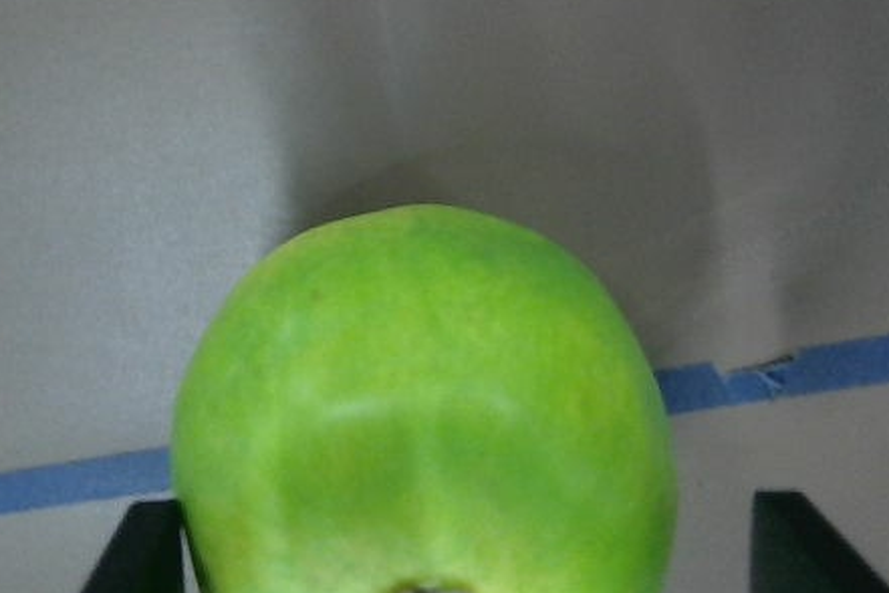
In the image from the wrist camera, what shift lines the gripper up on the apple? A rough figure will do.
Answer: left by 1 centimeter / up by 3 centimeters
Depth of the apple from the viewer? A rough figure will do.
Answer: around 12 centimeters
